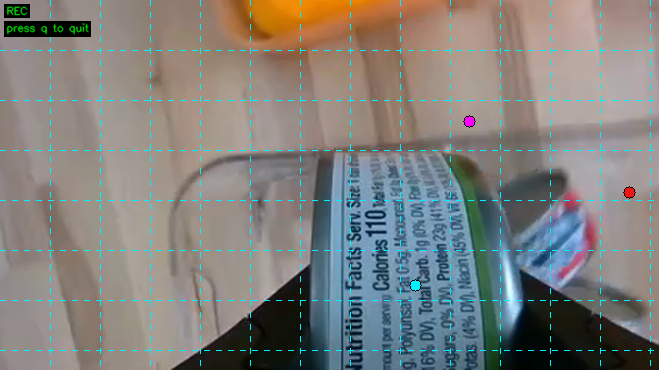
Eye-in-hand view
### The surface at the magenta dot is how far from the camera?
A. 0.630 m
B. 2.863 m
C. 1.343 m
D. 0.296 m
D

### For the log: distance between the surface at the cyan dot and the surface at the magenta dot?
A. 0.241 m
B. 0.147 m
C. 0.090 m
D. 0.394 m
A

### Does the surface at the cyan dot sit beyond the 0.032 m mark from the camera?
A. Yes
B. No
A

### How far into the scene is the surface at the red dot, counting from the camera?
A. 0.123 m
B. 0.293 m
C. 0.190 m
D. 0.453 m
B

